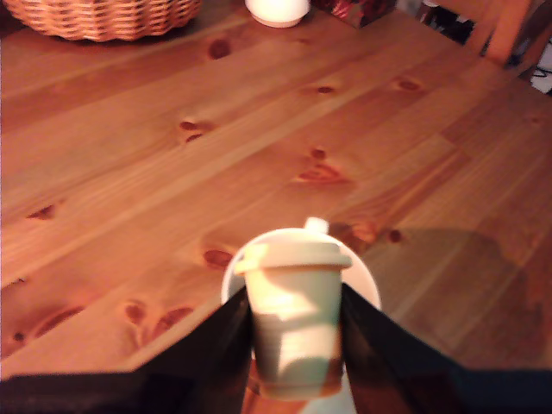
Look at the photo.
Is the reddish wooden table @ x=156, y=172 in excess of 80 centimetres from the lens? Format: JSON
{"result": false}
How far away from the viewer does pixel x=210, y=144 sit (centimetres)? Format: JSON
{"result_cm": 36.3}
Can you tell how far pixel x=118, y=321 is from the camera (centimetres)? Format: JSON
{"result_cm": 25.6}
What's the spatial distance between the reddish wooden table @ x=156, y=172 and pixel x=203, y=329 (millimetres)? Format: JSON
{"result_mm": 255}
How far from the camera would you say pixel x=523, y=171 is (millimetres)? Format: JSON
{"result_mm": 404}
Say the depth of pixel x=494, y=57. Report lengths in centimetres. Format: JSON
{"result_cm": 53.8}
